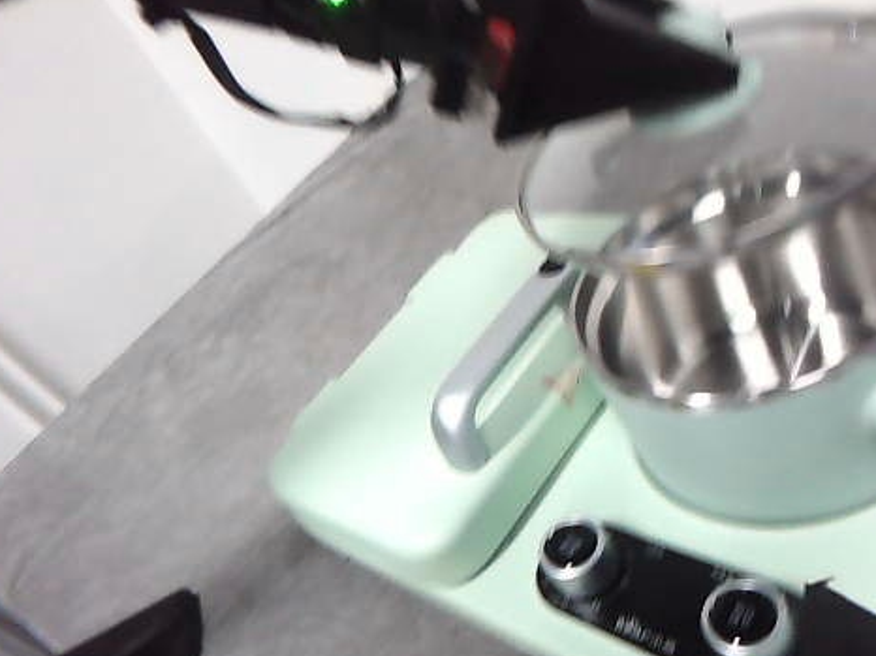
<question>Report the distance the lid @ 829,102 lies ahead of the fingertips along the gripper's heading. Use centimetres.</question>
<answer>23.3</answer>
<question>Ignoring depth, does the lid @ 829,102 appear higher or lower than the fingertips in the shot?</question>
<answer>higher</answer>
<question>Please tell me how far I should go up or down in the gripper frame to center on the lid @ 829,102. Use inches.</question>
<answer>up by 2.5</answer>
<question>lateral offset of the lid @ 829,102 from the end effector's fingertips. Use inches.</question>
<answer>right by 4.8</answer>
